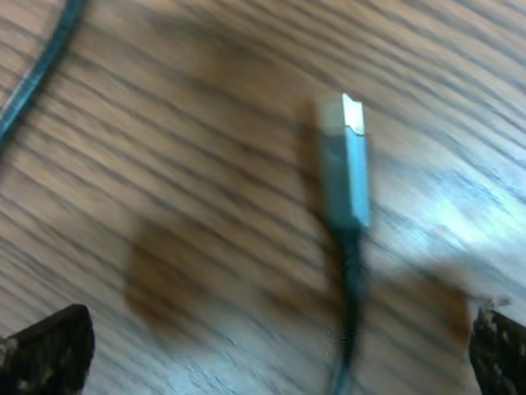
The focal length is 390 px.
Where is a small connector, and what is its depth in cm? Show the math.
Pixel: (340, 111)
Opposite edges: (339, 95), (348, 228)
Apparent span = √((348 - 339)² + (228 - 95)²) = 133 px
True span ≈ 3.5 cm
Depth = focal length · true span / apparent span = 390 · 3.5 / 133 = 10.3 cm
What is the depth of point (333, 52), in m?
0.102
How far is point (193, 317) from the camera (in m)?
0.109
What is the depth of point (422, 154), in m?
0.101
